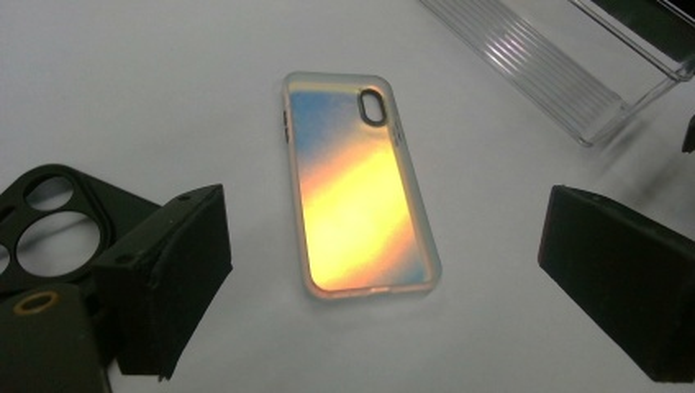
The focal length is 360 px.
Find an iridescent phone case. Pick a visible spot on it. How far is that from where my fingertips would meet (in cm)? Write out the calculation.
Where the fingertips would meet: at (379, 217), depth ≈ 11.2 cm
Iridescent phone case: at (367, 248), depth ≈ 19.2 cm
Ahead = object depth - fingertip depth = 19.2 - 11.2 = 8.0 cm
Right of the fingertips ≈ 0.1 cm
Down from the fingertips ≈ 2.2 cm
Distance = √(ahead² + right² + down²) = √(8.0² + 0.1² + 2.2²) = 8.3 cm
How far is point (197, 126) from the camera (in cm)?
20.5
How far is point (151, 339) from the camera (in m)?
0.064
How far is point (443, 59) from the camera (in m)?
0.288
